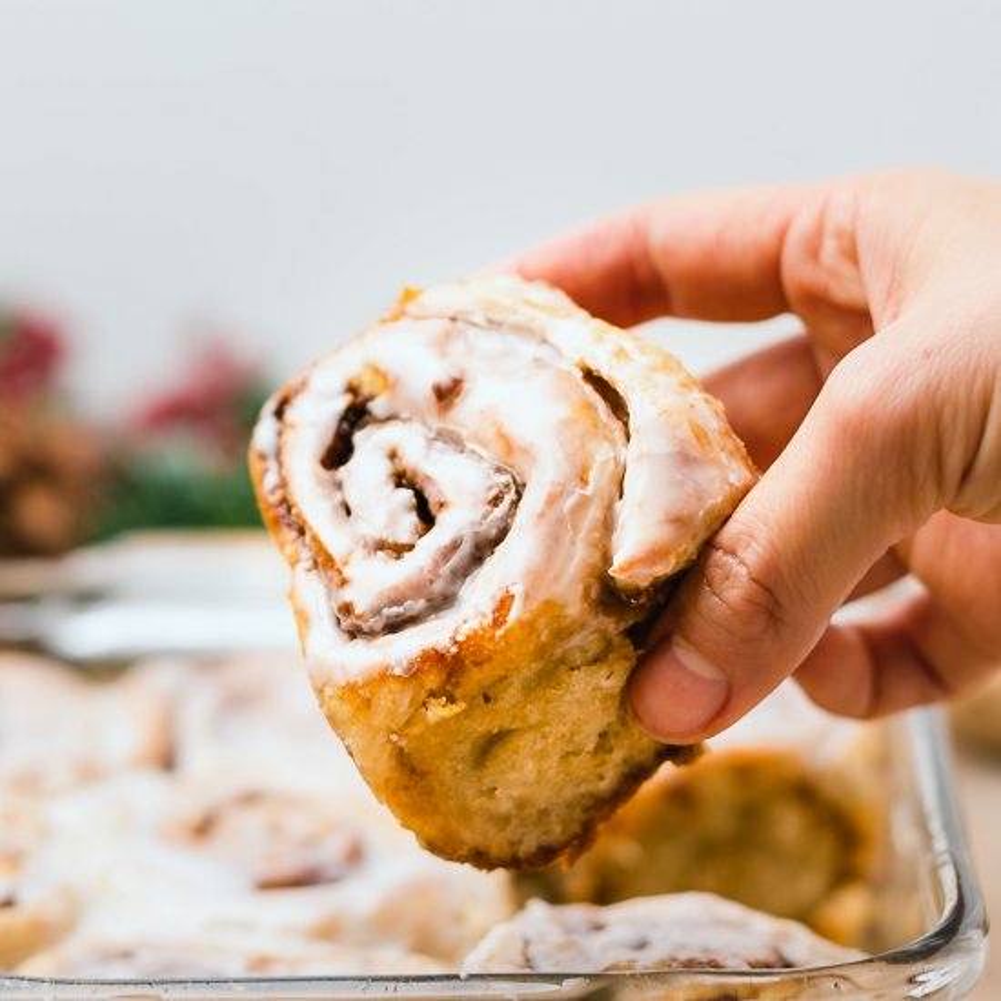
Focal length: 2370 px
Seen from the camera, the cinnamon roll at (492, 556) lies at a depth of 0.347 m.
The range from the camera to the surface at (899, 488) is 0.332 m.
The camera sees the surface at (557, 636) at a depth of 0.342 m.
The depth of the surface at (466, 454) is 0.361 m.
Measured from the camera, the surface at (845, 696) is 0.447 m away.
